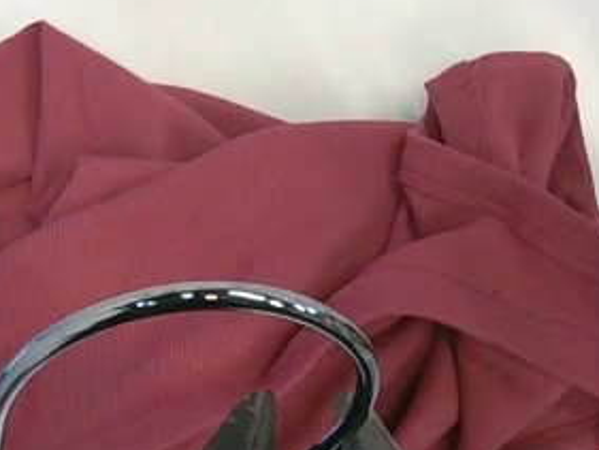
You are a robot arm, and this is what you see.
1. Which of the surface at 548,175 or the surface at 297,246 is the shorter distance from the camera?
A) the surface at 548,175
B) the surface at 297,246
B) the surface at 297,246
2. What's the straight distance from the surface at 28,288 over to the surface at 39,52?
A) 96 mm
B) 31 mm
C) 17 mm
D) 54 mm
A) 96 mm
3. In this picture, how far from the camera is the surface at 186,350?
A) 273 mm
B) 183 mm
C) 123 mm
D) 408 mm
A) 273 mm
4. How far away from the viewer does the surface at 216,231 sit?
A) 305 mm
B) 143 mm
A) 305 mm
